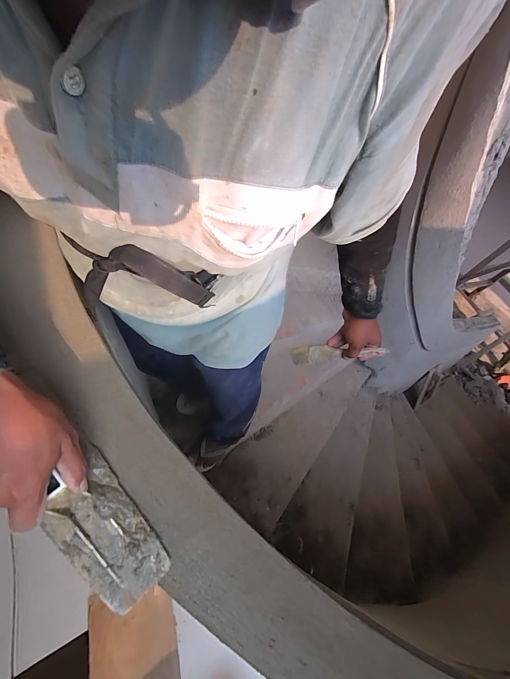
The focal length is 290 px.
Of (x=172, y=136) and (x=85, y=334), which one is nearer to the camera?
(x=172, y=136)

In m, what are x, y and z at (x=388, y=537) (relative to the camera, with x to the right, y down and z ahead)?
(0.676, 1.000, 1.453)

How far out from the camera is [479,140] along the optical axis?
741 millimetres

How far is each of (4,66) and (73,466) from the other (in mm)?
292

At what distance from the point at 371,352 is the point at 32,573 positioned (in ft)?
5.201

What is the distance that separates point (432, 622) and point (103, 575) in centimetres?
156.7

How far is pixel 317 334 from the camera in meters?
1.428

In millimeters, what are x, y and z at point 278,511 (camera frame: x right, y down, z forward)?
(98, 713, 1192)

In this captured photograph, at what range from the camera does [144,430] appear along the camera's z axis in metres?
0.360

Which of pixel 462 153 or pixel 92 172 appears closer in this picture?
pixel 92 172

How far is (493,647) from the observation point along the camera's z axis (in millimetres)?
1017

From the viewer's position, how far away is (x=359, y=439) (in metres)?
1.570

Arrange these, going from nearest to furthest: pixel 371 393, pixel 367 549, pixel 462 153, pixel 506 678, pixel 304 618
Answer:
pixel 304 618 < pixel 506 678 < pixel 462 153 < pixel 367 549 < pixel 371 393

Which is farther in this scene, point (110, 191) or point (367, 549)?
point (367, 549)

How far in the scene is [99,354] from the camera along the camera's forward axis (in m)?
0.369

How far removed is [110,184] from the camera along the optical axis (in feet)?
0.619

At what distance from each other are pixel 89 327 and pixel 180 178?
0.264m

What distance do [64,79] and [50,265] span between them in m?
0.306

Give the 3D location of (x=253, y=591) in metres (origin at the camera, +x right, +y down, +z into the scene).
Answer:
(-0.002, 0.301, 0.343)

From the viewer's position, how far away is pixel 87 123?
0.159m

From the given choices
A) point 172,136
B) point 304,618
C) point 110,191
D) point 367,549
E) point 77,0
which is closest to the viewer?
point 77,0

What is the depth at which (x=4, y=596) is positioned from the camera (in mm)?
865

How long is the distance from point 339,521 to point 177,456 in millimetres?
1305
